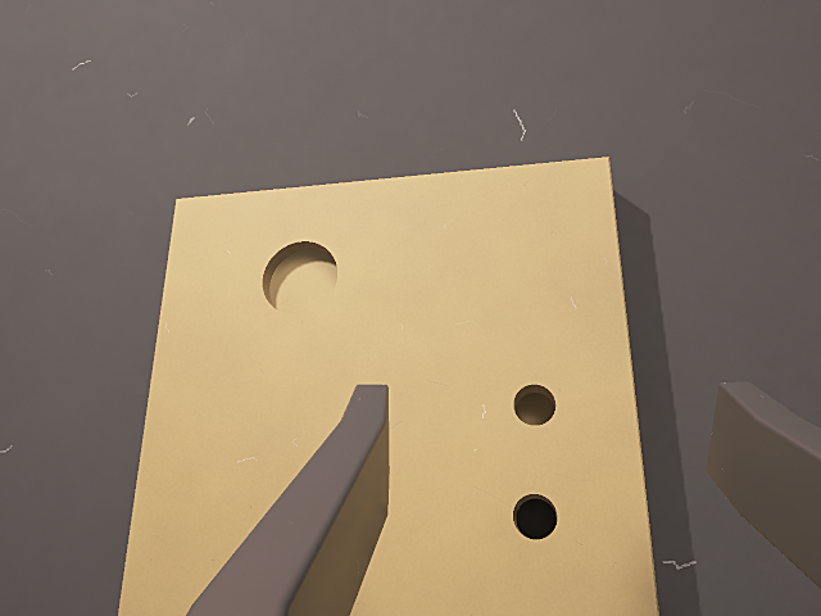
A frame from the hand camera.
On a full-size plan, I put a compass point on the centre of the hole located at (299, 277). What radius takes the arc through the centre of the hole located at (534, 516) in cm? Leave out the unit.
11
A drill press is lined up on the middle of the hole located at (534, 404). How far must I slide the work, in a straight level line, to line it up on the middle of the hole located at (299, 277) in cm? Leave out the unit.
9
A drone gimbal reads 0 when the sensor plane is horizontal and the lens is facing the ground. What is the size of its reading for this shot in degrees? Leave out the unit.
23
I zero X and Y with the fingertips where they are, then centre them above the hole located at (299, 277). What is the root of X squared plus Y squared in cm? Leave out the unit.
10
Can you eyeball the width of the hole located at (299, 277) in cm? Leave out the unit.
3
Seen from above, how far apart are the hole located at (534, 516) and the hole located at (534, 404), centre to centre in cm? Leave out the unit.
3
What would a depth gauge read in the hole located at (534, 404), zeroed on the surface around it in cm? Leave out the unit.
1
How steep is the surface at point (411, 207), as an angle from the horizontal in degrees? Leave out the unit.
0
